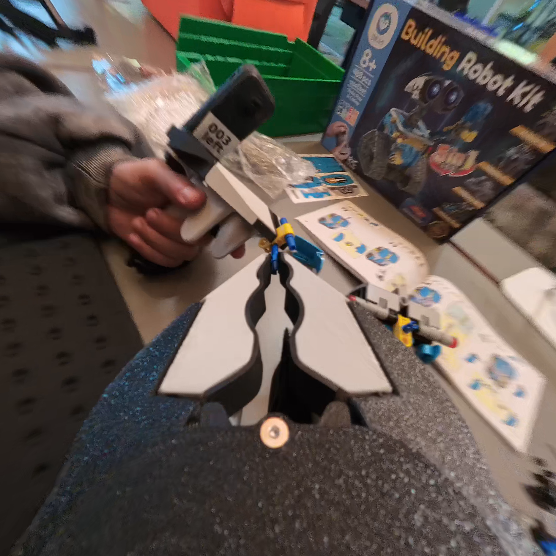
Find the distance between the yellow connector at (284, 232) and the camera. I need it in centimeters. Digits only.
14.6

please estimate depth for the open instruction booklet at (378, 250)
I need it in centimeters. Digits only.
34.7

Tell me which of the spot at (343, 390) and the dark kit box at (440, 118) is more distant from the lens.
dark kit box at (440, 118)

the depth at the spot at (315, 291) in centimeters? Digits only.
10.0

